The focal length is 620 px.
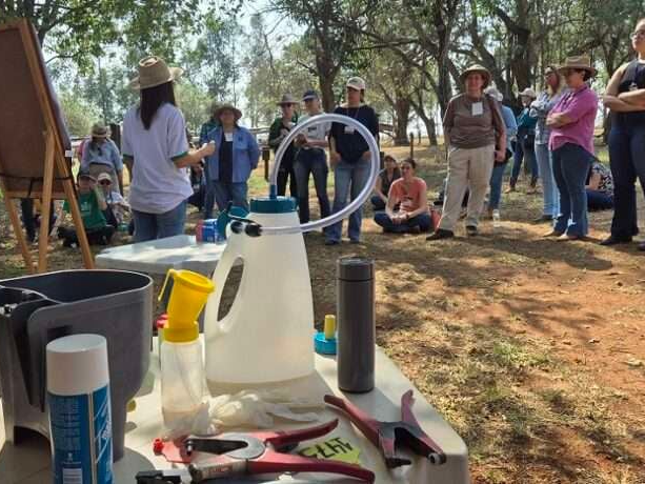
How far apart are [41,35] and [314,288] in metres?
9.54

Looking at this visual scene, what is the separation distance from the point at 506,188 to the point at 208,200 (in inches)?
213

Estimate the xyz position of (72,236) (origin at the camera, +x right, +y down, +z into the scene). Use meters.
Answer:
(-2.85, -0.07, 7.15)

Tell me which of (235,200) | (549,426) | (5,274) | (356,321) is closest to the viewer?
(356,321)

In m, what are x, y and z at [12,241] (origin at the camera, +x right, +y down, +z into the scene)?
(-3.89, -0.01, 7.88)

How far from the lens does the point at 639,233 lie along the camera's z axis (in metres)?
6.15

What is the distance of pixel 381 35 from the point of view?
17759mm

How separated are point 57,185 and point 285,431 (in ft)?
7.81

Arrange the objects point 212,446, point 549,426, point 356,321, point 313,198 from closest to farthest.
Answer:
point 212,446, point 356,321, point 549,426, point 313,198

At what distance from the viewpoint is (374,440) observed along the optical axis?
99 cm

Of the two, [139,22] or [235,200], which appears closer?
[235,200]

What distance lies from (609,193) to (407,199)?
109 inches

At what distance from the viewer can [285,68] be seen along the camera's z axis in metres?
34.4

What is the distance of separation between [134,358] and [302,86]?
122ft

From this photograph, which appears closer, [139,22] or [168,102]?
[168,102]

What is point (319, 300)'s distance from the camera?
441 cm

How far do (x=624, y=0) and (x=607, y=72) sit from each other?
741 centimetres

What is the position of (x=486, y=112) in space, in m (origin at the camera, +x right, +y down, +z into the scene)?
(1.59, -1.26, 6.01)

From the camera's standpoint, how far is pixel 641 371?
119 inches

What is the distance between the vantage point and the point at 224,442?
36.4 inches

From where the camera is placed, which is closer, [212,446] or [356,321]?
[212,446]

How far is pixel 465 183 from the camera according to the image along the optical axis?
6.25 metres

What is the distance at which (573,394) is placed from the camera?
2.78 metres
